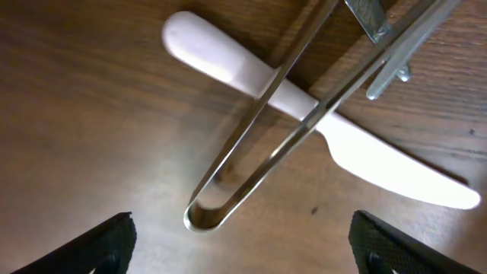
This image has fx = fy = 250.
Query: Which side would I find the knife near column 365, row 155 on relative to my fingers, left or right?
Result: From what I can see, right.
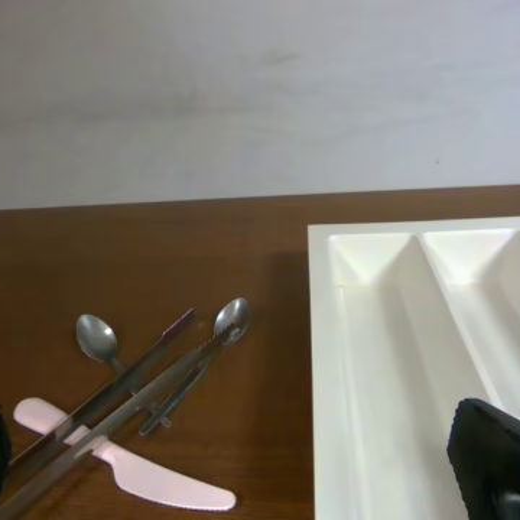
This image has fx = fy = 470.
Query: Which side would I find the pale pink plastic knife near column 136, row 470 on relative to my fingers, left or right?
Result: From what I can see, left.
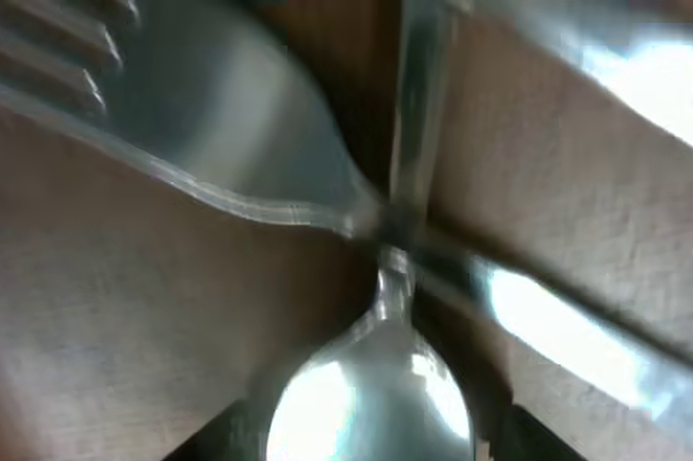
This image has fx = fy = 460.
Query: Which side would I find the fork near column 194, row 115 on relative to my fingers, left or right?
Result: From what I can see, left.
